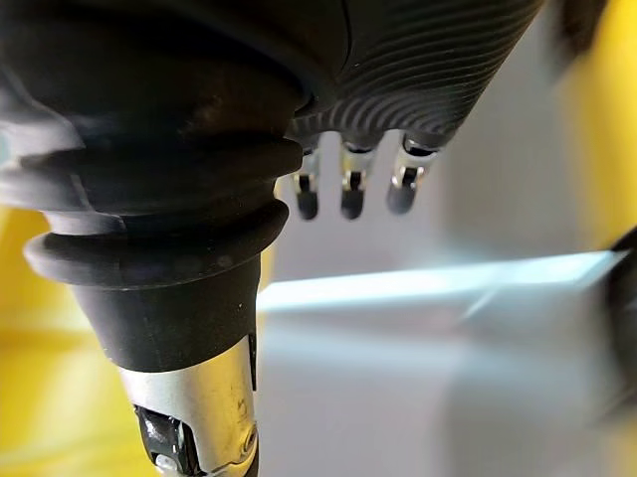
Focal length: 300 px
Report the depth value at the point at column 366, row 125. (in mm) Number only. 104
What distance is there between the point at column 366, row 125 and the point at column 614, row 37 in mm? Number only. 228
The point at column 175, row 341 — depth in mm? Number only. 75
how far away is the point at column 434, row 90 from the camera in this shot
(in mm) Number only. 82
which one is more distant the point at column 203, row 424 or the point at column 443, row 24 point at column 203, row 424
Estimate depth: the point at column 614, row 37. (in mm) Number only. 192
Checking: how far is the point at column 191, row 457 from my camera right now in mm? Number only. 89
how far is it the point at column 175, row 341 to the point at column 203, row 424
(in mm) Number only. 30
